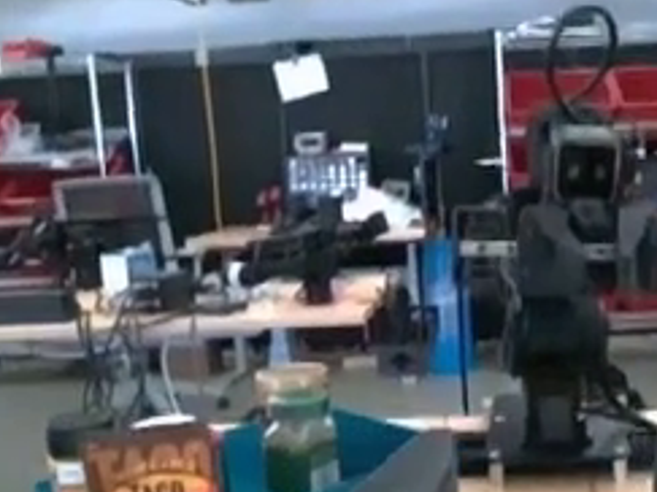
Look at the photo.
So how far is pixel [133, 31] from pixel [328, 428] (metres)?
My estimate is 5.05 m.
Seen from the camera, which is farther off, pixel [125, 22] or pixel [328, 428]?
It would be pixel [125, 22].
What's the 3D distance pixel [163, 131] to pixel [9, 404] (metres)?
Roughly 1.68 m.
